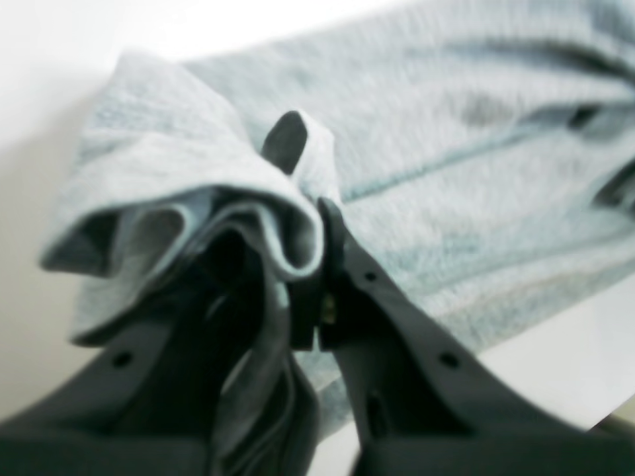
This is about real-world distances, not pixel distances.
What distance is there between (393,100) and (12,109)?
0.184 metres

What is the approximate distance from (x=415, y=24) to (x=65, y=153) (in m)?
0.195

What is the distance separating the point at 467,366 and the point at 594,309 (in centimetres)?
23.3

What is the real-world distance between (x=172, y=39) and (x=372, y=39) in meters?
0.105

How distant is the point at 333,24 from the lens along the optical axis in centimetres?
19.3

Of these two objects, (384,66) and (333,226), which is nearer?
(333,226)

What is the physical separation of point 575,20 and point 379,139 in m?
0.156

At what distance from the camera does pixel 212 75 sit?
178mm

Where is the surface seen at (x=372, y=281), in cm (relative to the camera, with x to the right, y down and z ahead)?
(1.3, 1.0, 8.7)

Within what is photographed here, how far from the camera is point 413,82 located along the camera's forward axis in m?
0.196

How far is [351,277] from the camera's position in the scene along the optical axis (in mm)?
87

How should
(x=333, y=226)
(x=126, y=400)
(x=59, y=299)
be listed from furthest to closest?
(x=59, y=299) → (x=333, y=226) → (x=126, y=400)

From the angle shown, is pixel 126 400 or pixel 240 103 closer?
pixel 126 400

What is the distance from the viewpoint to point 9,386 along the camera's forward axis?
0.512 ft

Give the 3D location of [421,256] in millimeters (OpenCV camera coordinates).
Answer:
(50, 9, 179)

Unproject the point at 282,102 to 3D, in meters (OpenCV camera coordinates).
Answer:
(-0.019, -0.070, 0.186)

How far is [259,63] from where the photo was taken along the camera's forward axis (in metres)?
0.184

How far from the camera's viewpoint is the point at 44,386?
0.159 meters

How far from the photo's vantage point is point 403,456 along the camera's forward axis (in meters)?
0.042

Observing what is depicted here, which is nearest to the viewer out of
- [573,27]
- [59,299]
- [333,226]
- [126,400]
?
[126,400]

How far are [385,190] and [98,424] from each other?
0.155 meters

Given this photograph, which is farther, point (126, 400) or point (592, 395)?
point (592, 395)

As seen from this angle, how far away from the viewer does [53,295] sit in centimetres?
16.0
